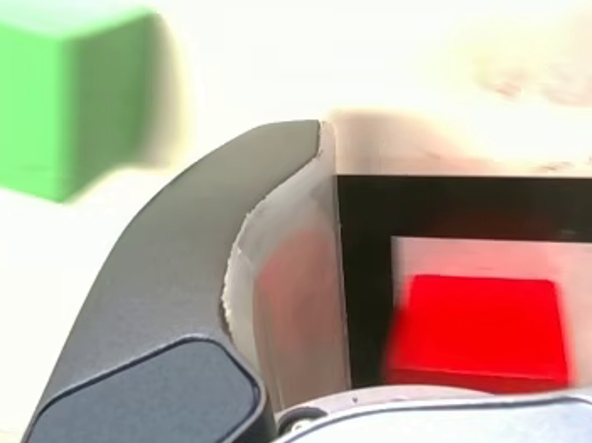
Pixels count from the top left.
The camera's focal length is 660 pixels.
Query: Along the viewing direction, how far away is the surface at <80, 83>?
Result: about 143 mm
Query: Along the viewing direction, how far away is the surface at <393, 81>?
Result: about 161 mm
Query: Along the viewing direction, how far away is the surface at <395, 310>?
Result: about 191 mm
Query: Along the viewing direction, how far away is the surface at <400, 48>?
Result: about 157 mm
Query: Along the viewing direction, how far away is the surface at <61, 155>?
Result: about 147 mm
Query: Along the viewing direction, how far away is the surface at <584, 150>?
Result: about 156 mm
